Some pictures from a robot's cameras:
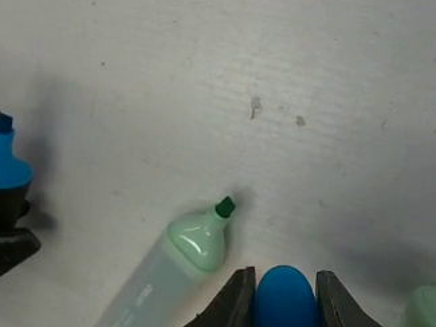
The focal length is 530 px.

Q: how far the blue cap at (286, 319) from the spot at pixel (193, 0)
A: 9.7 centimetres
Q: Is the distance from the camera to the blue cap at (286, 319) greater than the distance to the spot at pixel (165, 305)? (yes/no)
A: no
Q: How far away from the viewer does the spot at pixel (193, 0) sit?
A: 16.1 centimetres
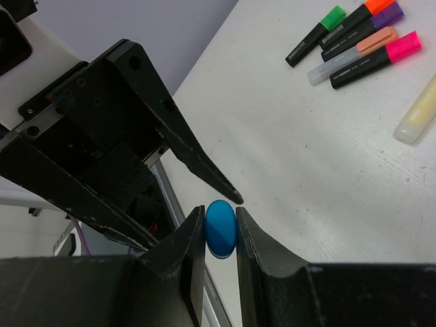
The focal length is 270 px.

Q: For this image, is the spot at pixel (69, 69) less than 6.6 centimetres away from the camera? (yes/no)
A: no
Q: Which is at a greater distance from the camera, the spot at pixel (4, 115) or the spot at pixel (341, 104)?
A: the spot at pixel (341, 104)
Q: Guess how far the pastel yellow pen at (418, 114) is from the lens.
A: 28.0 centimetres
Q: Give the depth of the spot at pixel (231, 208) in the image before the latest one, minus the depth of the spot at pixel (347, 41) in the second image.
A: -20.0 centimetres
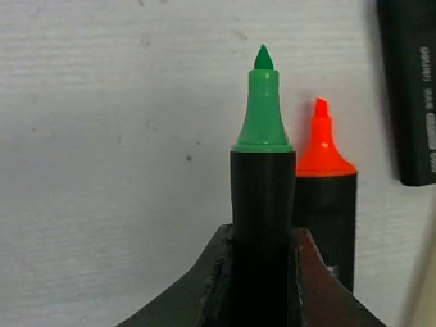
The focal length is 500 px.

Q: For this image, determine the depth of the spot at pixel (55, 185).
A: 19.2 centimetres
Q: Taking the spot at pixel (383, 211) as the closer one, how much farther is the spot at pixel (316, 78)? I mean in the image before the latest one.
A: 10.4 centimetres
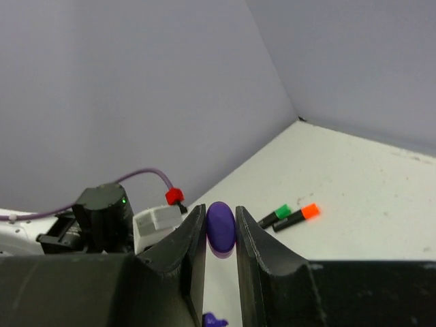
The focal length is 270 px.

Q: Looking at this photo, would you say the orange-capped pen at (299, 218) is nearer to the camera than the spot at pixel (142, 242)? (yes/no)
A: no
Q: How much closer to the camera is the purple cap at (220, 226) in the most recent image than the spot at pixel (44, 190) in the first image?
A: 9.4 centimetres
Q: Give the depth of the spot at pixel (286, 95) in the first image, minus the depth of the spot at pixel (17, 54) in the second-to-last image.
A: -3.2 centimetres
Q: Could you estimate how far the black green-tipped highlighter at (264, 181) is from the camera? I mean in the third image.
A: 11.6 centimetres
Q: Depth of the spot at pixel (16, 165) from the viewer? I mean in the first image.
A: 19.7 centimetres
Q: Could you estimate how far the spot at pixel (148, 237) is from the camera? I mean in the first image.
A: 20.4 centimetres
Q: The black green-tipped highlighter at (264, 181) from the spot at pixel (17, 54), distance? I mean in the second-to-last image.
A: 11.4 centimetres
